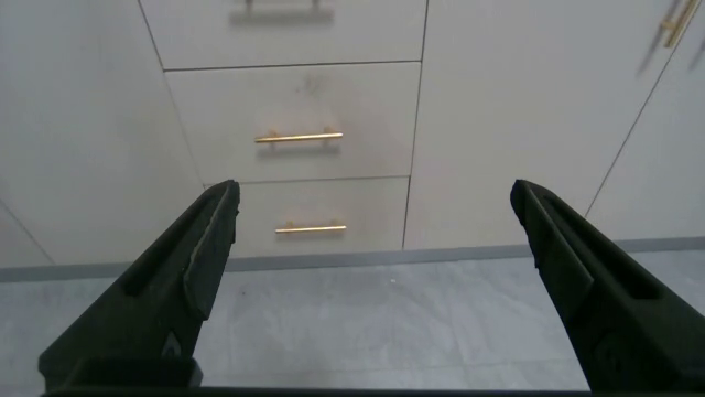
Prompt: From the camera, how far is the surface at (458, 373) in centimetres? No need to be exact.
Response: About 73 cm

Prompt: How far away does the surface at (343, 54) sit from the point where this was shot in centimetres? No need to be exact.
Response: About 56 cm

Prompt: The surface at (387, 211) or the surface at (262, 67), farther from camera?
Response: The surface at (387, 211)

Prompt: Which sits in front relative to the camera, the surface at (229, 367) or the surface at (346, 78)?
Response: The surface at (346, 78)

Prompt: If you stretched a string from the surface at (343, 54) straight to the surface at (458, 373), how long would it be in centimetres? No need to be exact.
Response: About 65 cm

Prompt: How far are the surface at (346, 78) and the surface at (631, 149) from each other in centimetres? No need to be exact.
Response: About 58 cm

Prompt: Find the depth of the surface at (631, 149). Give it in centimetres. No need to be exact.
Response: About 70 cm

